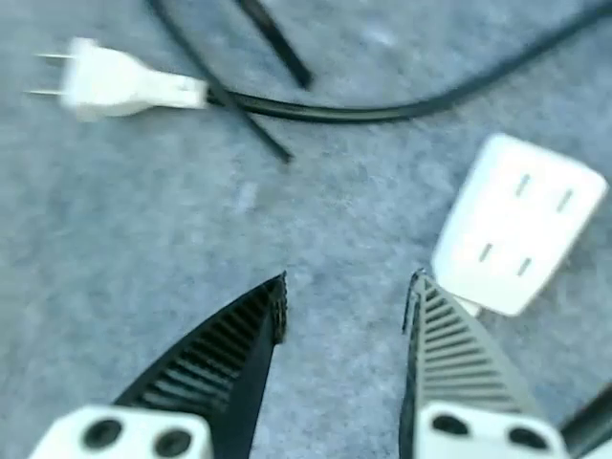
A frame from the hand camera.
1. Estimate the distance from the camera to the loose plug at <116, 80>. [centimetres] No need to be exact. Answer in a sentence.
The loose plug at <116, 80> sits 13 cm from the camera.
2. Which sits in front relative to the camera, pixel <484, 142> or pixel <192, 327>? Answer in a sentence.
Looking at pixel <484, 142> and pixel <192, 327>, the camera sits closer to pixel <484, 142>.
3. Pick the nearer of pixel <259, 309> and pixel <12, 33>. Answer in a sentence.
Comparing pixel <259, 309> with pixel <12, 33>, the nearer to the camera is pixel <259, 309>.
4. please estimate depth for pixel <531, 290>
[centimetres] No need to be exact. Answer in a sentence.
Pixel <531, 290> lies at roughly 13 cm from the camera.
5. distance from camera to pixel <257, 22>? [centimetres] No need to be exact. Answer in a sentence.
From where the picture was taken, pixel <257, 22> is about 13 cm away.
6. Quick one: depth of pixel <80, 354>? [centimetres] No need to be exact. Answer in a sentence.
In this image, the depth of pixel <80, 354> is roughly 20 cm.
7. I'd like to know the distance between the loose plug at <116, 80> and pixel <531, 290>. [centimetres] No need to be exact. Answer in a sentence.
Measured in 3D, the distance from the loose plug at <116, 80> to pixel <531, 290> is 14 cm.
